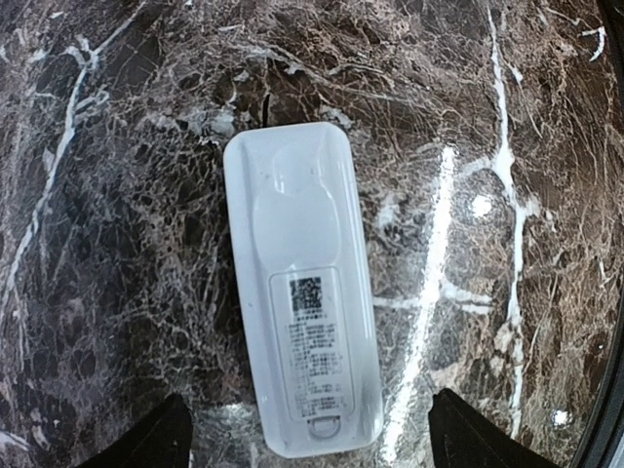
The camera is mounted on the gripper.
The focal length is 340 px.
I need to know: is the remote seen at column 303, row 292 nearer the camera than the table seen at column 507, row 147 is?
Yes
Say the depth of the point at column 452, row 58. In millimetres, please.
The point at column 452, row 58 sits about 143 millimetres away.
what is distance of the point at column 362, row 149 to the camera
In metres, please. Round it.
Estimated at 0.14 metres.
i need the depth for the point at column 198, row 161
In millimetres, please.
136 millimetres from the camera.
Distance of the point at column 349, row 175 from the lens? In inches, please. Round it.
Roughly 5 inches.
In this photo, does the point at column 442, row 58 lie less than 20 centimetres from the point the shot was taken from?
Yes
